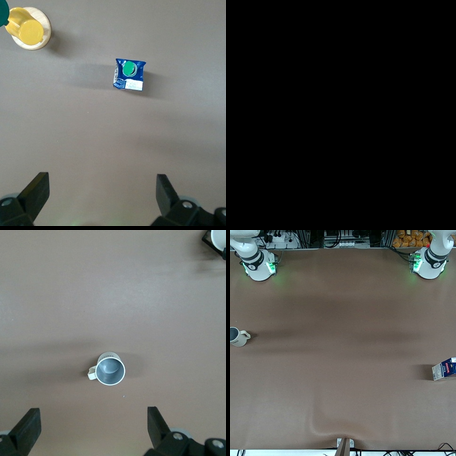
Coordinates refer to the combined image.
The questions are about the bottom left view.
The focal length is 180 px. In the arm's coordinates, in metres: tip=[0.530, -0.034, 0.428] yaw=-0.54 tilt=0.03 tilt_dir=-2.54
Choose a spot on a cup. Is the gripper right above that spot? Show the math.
Cup: pixel (109, 369)
Where the gripper would land: (103, 343)
Error right in the image ≈ 0.017 m
Error up in the image ≈ -0.087 m
Image right, in the arm's axes = (cos(yaw), sin(yaw)) = (cos(-0.54), sin(-0.54)) = (0.858, -0.514)
Image up, in the arm's axes = (-sin(yaw), cos(yaw)) = (0.514, 0.858)
Move = error right × image right + error up × image up = 0.017 × (0.858, -0.514) + (-0.087) × (0.514, 0.858) = (-0.030, -0.083) m
New position = tip + move = (0.530, -0.034) + (-0.030, -0.083) = (0.500, -0.117) m
Length of the move = √((-0.030)² + (-0.083)²) = 0.088 m
Lined up (within 0.02 m)? 0.088 ≥ 0.02, so no
